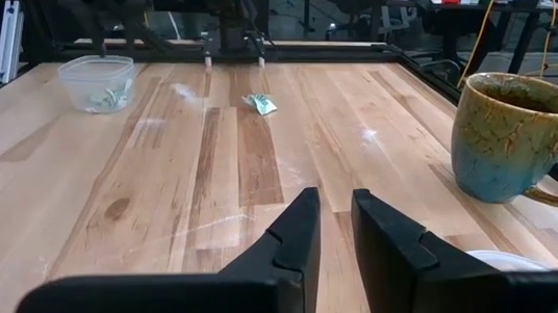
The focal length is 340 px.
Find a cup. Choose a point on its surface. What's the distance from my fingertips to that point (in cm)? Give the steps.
Where the fingertips would meet: at (339, 202), depth ~ 10.9 cm
Cup: at (521, 112), depth ~ 27.7 cm
Ahead = object depth - fingertip depth = 27.7 - 10.9 = 16.8 cm
Right of the fingertips ~ 16.7 cm
Down from the fingertips ~ -4.5 cm
Total distance = sqrt(ahead**2 + right**2 + down**2) = sqrt(16.8**2 + 16.7**2 + (-4.5)**2) = 24.1 cm
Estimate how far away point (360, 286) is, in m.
0.249
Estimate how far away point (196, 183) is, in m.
0.347
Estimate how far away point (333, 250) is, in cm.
27.8
